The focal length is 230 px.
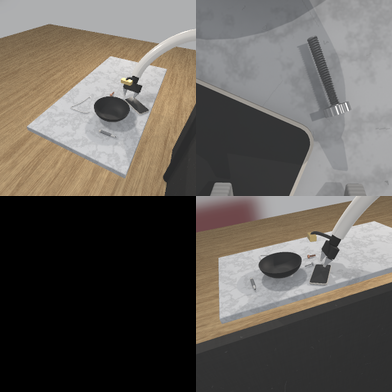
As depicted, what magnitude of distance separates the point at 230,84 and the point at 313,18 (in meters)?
0.062

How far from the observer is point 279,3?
0.134m

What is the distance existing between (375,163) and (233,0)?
12.5cm

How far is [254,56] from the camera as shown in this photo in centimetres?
13.3

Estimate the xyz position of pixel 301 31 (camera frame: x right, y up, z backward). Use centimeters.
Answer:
(0.5, 3.9, -13.2)

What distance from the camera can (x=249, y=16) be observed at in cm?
13.5

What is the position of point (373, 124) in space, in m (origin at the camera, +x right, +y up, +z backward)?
(0.044, -0.015, -0.127)

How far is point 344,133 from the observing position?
5.03 inches

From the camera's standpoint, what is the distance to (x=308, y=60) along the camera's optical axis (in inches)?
5.16

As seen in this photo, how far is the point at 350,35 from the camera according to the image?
0.130m

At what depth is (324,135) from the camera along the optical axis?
12.9 cm

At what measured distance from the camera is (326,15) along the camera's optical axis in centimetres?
13.2

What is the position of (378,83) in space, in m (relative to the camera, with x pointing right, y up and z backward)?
(0.047, 0.008, -0.128)

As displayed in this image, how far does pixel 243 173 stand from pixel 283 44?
76 mm

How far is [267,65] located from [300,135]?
4.5cm

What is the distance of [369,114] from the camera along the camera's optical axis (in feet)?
0.418
